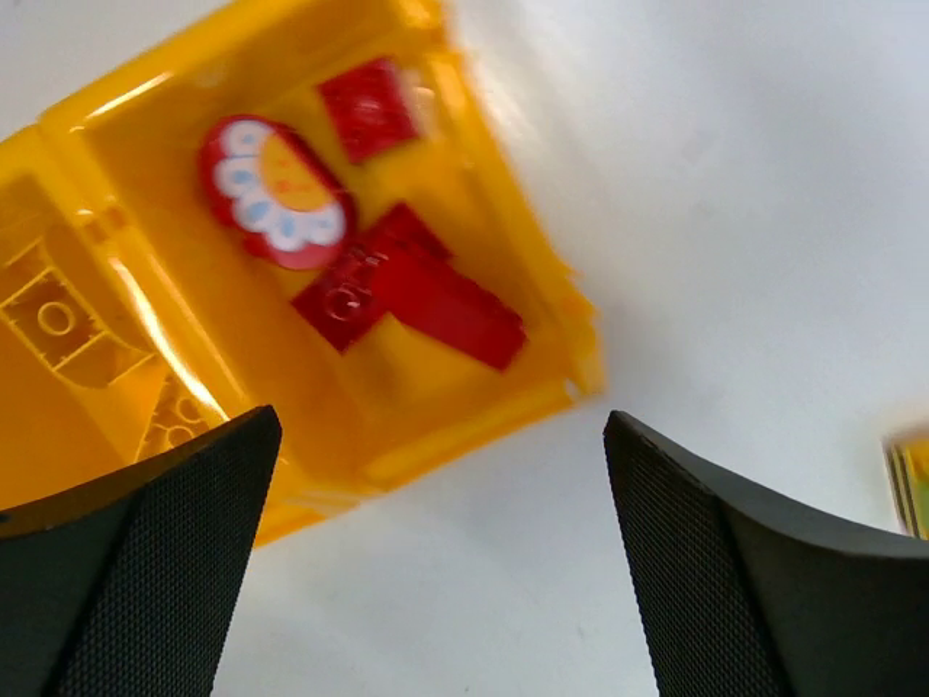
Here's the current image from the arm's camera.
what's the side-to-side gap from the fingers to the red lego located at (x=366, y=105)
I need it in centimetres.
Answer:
3.6 to the left
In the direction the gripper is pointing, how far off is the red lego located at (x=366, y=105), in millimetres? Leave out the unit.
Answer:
148
